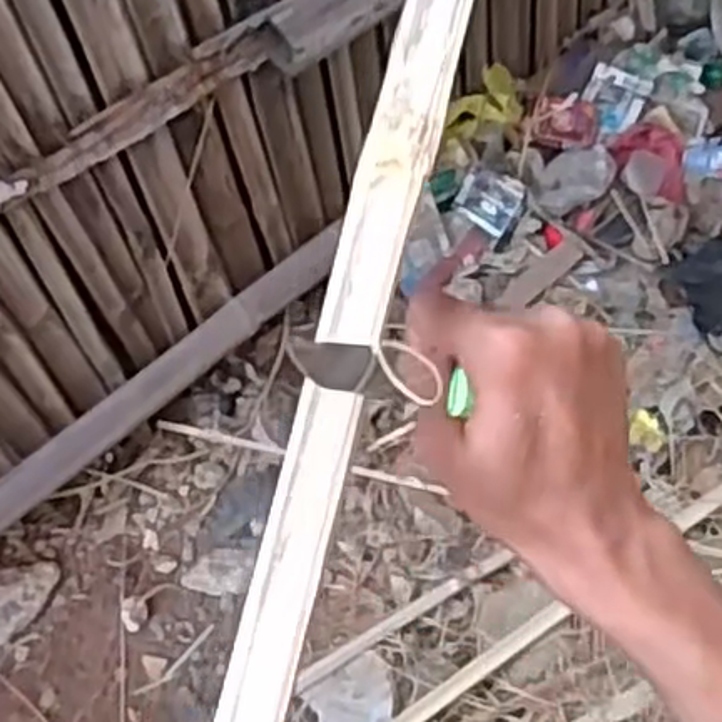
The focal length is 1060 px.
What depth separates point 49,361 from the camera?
1.127 metres

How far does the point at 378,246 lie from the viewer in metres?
0.381

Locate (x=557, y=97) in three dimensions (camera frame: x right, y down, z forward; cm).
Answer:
(25.4, -33.6, 138.8)

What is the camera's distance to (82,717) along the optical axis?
3.636ft

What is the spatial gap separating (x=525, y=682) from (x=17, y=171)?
2.198 feet

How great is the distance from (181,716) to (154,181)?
1.788 ft

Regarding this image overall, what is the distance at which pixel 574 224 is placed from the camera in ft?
4.254

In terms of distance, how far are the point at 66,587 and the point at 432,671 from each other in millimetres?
428

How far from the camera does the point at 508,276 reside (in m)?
1.290

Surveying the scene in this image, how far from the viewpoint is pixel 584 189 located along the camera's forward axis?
130.4 cm

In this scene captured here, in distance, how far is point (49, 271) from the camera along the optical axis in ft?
3.482

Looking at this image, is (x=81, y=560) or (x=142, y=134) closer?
(x=142, y=134)

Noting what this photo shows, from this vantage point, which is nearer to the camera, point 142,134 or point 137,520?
point 142,134

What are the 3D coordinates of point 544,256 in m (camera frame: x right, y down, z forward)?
(0.222, -0.125, 1.293)

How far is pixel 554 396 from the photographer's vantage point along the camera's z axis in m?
0.401

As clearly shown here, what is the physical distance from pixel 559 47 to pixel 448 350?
1.154m

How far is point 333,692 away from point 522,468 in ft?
2.358

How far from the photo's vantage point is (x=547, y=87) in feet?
4.612

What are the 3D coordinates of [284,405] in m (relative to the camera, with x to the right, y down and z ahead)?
(-0.089, 0.054, 1.253)

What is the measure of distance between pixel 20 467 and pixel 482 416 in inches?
32.72

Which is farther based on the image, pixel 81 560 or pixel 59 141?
pixel 81 560
